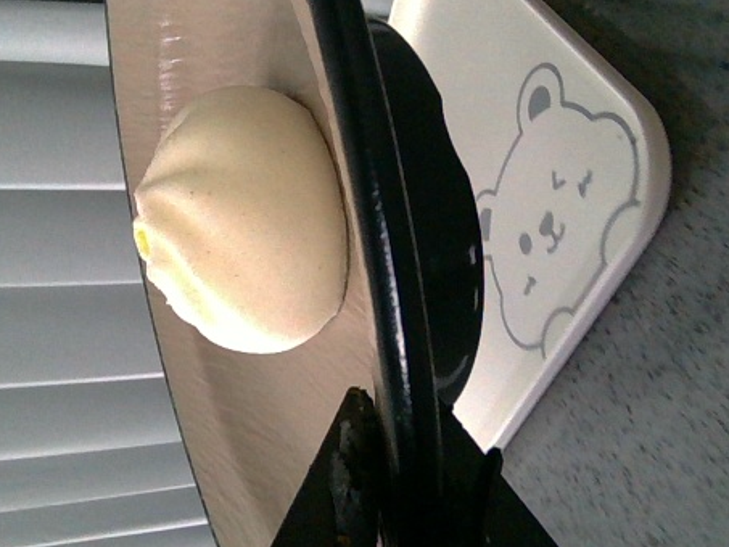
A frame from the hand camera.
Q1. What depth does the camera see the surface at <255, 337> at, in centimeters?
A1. 13.2

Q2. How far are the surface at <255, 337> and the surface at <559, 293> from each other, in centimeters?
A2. 15.9

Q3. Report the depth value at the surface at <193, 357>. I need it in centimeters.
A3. 23.3

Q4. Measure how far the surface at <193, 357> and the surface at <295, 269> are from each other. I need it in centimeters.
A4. 12.0

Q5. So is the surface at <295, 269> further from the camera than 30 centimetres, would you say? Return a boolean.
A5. False

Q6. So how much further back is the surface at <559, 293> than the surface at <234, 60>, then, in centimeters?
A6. 8.1

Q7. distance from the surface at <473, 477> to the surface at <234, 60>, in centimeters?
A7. 13.8

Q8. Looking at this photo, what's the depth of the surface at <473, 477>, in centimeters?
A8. 7.8

